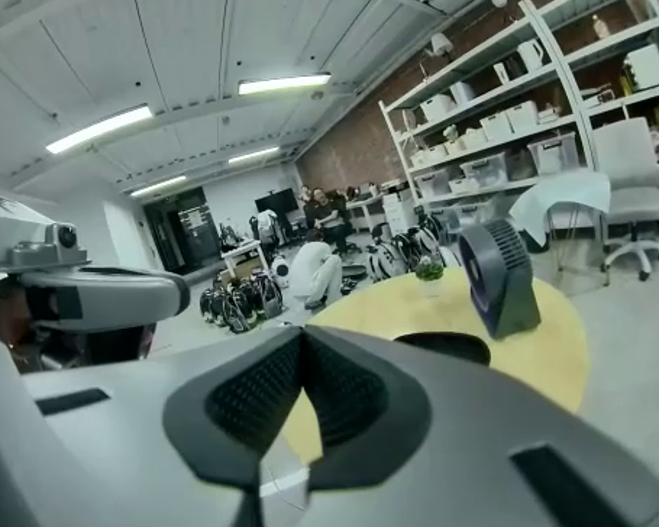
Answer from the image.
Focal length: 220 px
Input: Pixel <390, 67> vs pixel <423, 57>: how much deeper into the scene is the first?
Output: 0.37 m.
Input: closer to camera: pixel <297, 188> or pixel <339, 136>?
Output: Pixel <339, 136>.
Input: Let me know the depth of pixel <452, 322>.
Output: 0.43 m.
Input: How much distance separates the camera from pixel <303, 73>?
Output: 2.28 m.
Input: From where this photo was taken, how far away is pixel <377, 213>?
Output: 4.06 m.
Input: In three-dimensional space, how far apart are pixel <303, 73> and pixel <452, 322>?
Output: 3.34 m.
